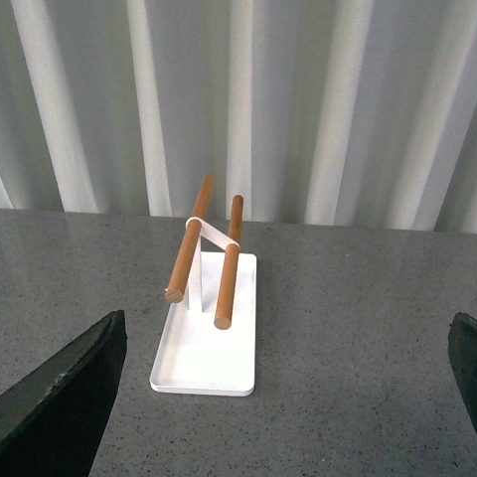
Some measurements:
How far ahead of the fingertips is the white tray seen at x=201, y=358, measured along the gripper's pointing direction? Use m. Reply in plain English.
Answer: About 0.24 m.
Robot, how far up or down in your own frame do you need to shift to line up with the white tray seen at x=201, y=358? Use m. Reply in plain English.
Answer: Just 0.26 m down.
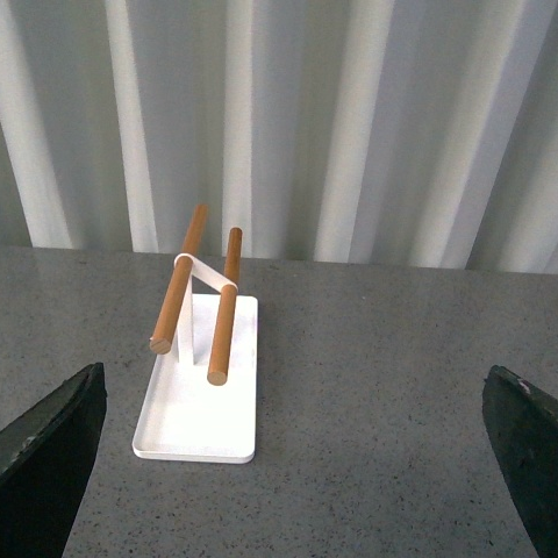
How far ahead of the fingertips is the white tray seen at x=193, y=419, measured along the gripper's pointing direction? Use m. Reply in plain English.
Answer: About 0.24 m.
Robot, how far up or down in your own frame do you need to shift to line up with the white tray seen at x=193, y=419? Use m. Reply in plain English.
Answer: Just 0.26 m down.
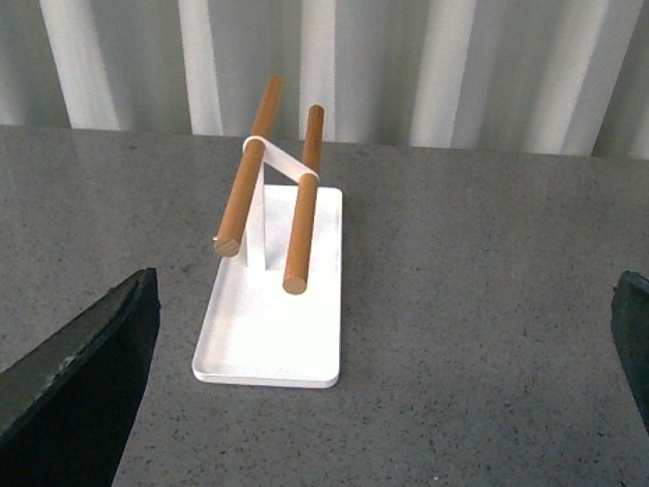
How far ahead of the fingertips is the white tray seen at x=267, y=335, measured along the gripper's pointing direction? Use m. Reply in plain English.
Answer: About 0.24 m.
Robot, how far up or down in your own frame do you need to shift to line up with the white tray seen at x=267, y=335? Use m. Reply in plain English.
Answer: Just 0.26 m down.
